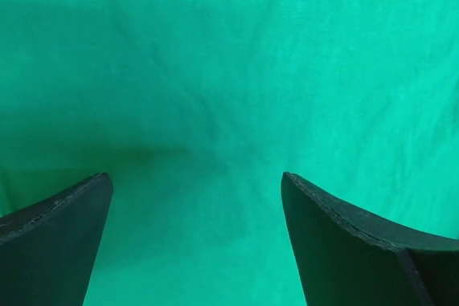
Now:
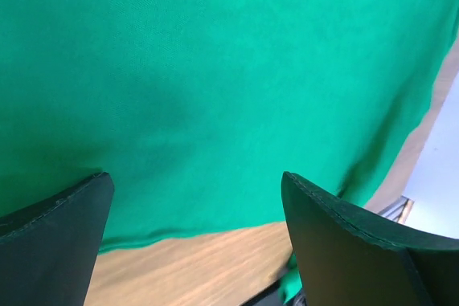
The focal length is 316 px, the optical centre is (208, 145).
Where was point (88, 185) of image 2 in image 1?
on the gripper
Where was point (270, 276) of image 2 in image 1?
out of view
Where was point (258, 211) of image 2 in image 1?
out of view
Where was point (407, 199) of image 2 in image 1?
out of view
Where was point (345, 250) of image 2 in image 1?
on the gripper
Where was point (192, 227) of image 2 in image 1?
out of view
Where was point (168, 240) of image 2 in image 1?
out of view
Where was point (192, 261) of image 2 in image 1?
out of view
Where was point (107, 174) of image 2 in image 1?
on the gripper
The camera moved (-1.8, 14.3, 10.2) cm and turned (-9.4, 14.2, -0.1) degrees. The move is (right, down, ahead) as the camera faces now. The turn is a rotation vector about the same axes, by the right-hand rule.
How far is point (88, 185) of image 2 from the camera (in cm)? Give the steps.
Match in image 1: it moves with the camera, so can't triangulate
Estimated depth ≈ 12.3 cm
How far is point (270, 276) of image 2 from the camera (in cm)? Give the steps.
Match in image 1: out of view, so can't triangulate
Estimated depth ≈ 34.0 cm
